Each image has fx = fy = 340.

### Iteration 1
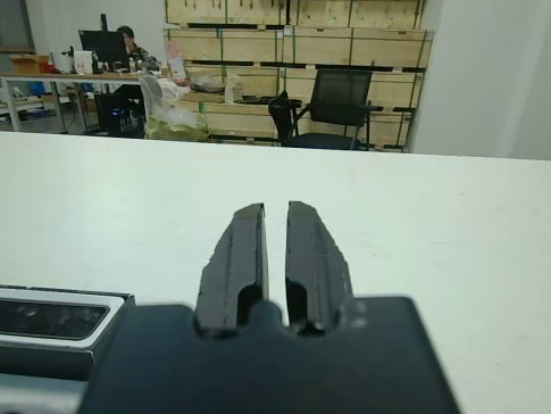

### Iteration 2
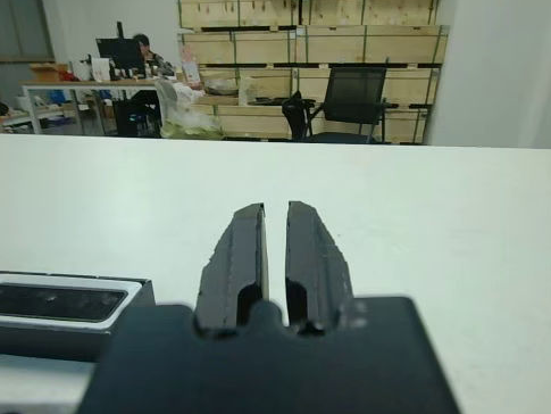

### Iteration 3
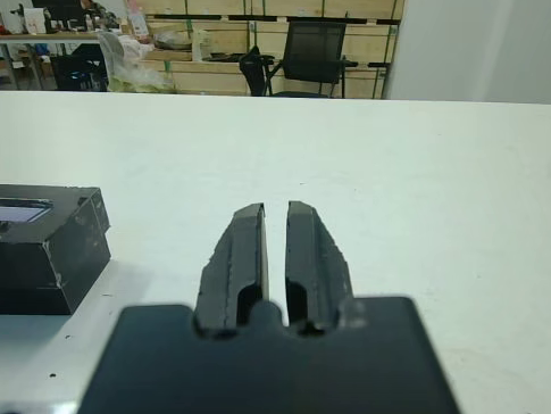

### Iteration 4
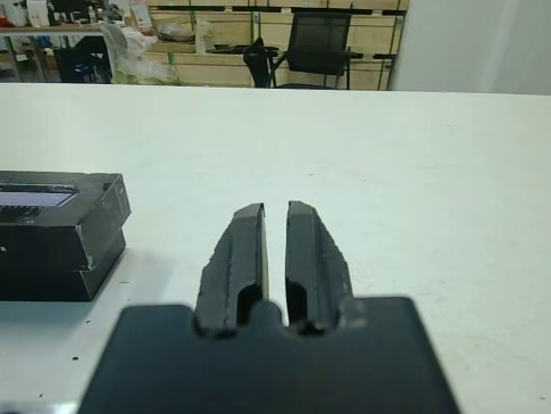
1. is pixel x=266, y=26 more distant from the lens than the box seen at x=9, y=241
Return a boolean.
True
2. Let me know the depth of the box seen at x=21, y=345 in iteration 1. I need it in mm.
Approx. 166 mm
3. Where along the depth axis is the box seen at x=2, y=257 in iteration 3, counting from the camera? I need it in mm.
Approx. 147 mm
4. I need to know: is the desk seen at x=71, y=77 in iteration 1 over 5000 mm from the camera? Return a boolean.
False
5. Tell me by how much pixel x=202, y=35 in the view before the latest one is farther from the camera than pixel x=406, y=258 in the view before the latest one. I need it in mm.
Approx. 2595 mm
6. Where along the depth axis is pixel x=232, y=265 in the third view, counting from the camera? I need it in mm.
Approx. 83 mm
